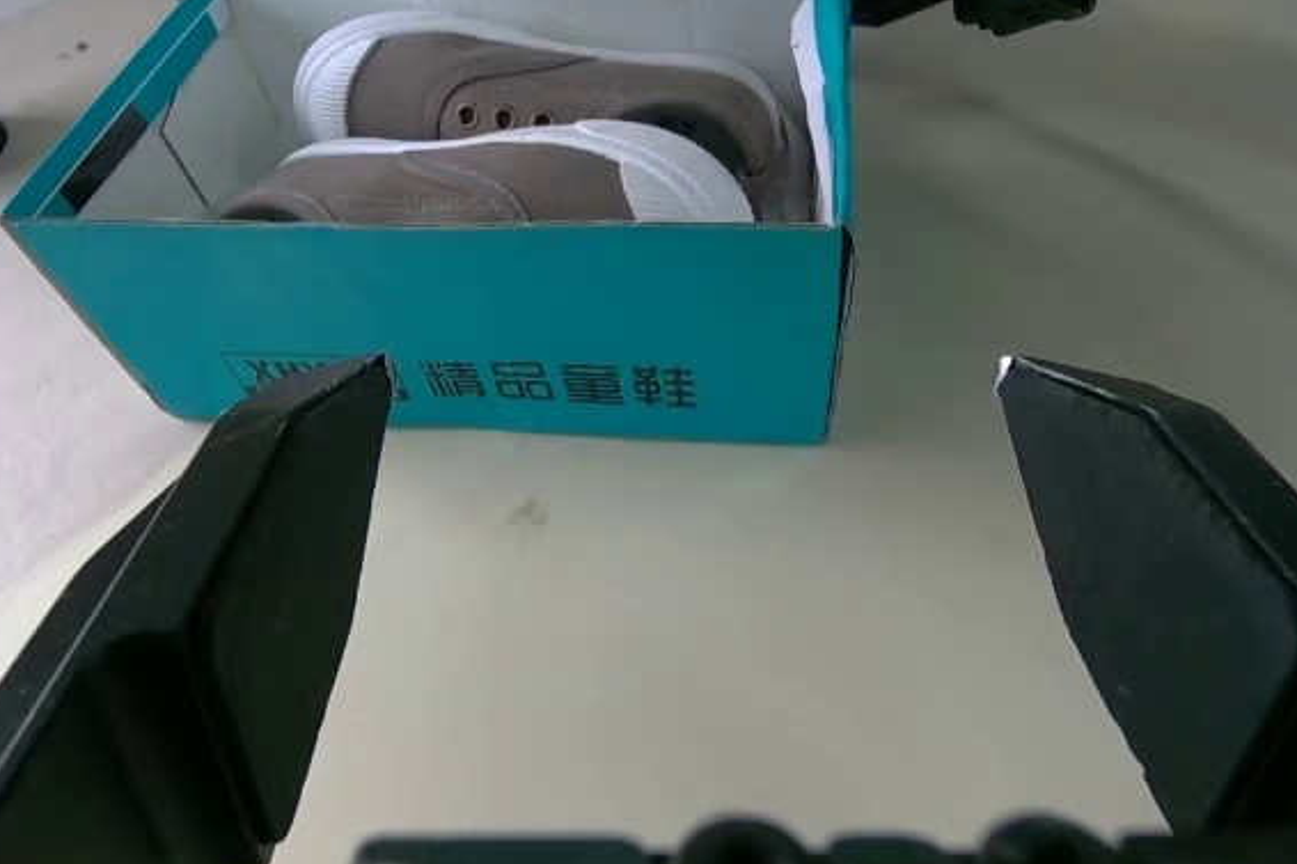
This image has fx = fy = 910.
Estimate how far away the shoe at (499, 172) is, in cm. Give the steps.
Physical size ≈ 12.6 cm
Edge pixels: (273, 175), (724, 171)
Size in the image = √((724 − 273)² + (175 − 171)²) = 451 px
Depth = focal length × physical size ÷ size in the image = 910 × 12.6 ÷ 451 = 25.4 cm
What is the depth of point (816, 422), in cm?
23.7
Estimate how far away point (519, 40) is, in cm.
28.2
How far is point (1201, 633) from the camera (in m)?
0.068
